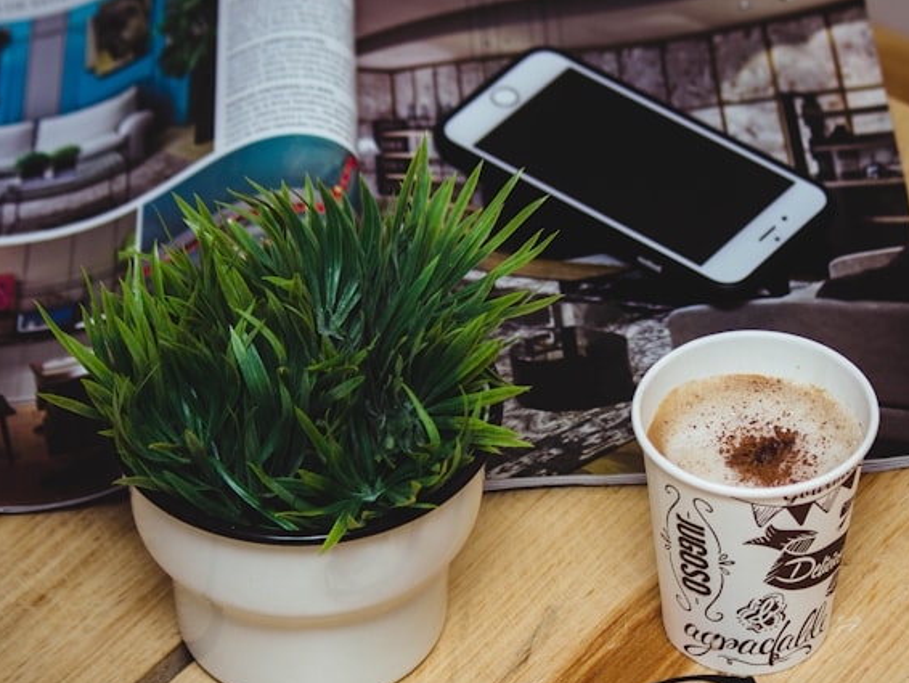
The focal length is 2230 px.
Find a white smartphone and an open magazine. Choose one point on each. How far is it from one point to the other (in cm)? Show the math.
White smartphone: pixel (636, 167), depth ≈ 84.6 cm
Open magazine: pixel (349, 111), depth ≈ 86.1 cm
Offset across the image ≈ 11.3 cm
Depth offset = 86.1 - 84.6 = 1.5 cm
Distance = sqrt(offset across the image^2 + depth offset^2) = sqrt(11.3^2 + 1.5^2) = 11.4 cm
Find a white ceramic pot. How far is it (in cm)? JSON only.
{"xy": [312, 600], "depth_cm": 68.8}
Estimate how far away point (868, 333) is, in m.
0.806
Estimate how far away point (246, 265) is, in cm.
70.0
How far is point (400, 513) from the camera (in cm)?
68.0
